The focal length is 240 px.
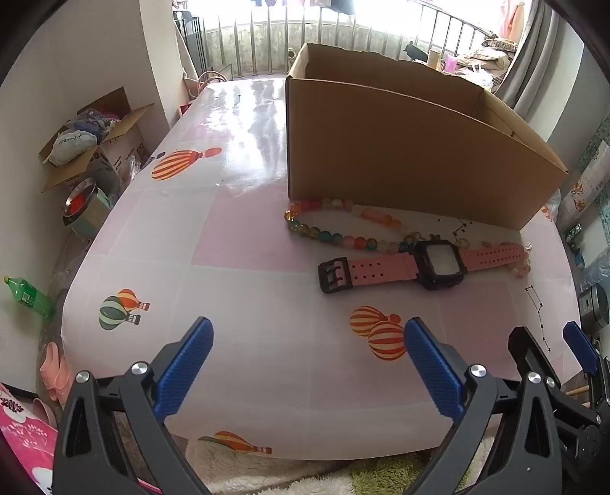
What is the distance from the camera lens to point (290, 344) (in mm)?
147

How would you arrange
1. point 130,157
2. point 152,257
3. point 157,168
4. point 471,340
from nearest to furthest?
point 471,340
point 152,257
point 157,168
point 130,157

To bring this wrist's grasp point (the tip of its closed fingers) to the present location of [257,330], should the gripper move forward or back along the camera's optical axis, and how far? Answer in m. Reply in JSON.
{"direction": "forward", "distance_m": 0.021}

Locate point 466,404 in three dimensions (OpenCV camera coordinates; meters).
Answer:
(0.052, 0.047, 0.050)

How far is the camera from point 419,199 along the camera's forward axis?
0.637ft

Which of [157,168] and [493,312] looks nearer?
[493,312]

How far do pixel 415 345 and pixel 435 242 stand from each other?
0.11 m

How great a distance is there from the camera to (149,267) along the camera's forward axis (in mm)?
172

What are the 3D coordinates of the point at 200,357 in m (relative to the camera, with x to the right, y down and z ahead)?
(-0.047, 0.045, 0.091)

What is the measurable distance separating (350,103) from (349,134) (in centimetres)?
2.5

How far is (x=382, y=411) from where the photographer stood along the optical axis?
12.4 cm

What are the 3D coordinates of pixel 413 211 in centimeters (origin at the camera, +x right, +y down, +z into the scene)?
(10.6, -4.4, 21.0)

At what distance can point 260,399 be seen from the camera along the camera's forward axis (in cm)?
12.8

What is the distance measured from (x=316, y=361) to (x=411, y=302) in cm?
8.3

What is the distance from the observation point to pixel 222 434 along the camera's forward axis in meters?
0.11

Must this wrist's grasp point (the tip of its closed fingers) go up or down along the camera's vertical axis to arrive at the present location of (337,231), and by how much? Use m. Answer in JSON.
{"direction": "up", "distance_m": 0.056}

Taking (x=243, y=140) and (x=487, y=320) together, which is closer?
(x=487, y=320)

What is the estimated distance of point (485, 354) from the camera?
0.14 m

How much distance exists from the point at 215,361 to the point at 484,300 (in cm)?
22.5

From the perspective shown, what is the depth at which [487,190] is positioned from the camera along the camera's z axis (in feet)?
0.55

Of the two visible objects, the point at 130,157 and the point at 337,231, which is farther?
the point at 130,157

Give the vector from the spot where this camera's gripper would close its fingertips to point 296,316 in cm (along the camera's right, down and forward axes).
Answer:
(-0.5, 0.6, 2.7)

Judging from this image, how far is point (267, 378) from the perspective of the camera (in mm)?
135

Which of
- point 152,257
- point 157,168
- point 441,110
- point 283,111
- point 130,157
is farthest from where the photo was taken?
point 130,157

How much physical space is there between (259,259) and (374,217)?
10.4cm

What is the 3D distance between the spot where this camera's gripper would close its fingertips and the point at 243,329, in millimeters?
49

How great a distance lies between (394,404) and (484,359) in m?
0.09
